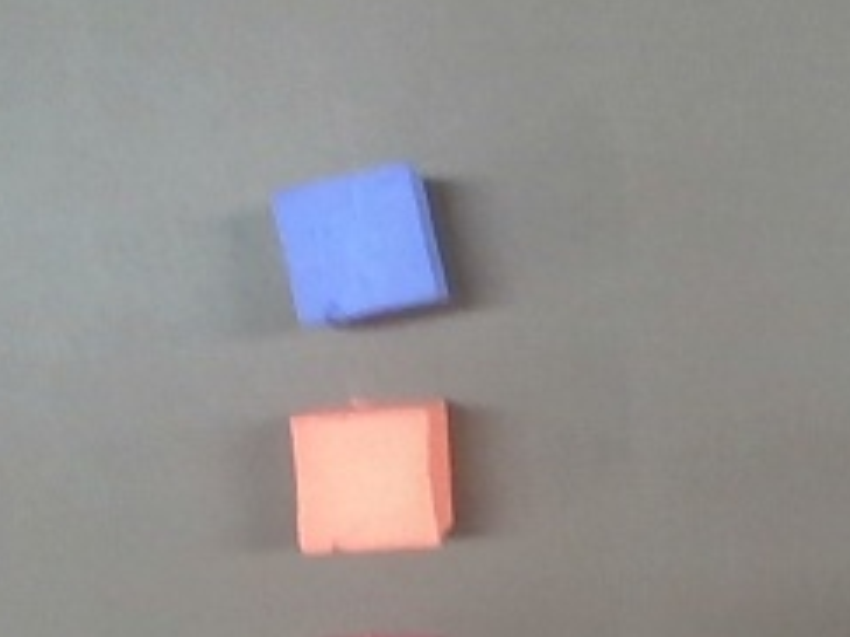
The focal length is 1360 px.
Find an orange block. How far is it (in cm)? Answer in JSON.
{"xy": [369, 456], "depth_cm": 59.6}
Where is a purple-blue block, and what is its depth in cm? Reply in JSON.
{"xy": [362, 260], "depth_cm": 58.3}
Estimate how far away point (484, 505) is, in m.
0.655
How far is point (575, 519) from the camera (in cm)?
65.4
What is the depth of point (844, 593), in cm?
65.3
